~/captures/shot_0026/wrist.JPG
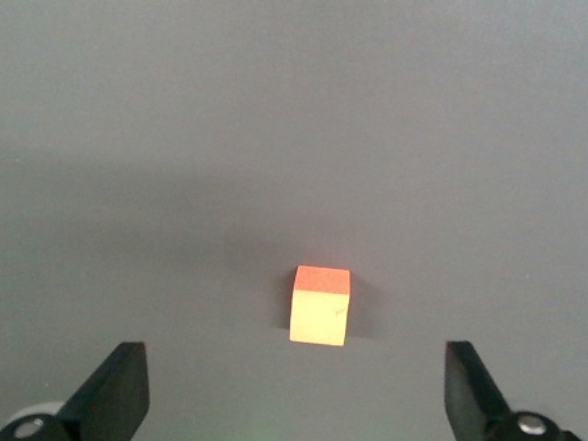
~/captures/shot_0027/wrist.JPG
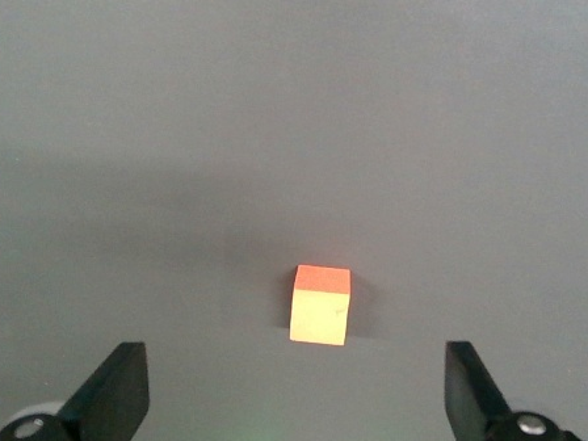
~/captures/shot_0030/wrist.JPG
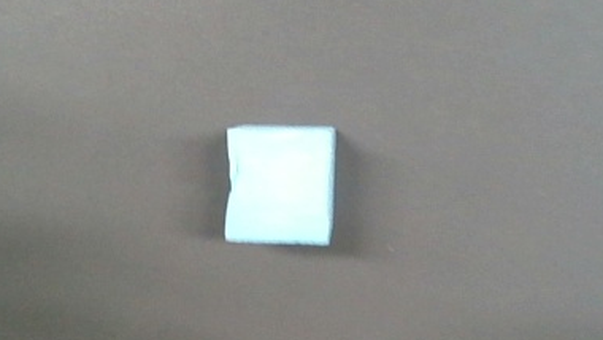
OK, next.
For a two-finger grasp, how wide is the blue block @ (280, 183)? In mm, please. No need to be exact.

62

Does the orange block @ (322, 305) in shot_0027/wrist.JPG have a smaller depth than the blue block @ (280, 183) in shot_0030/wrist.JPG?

no

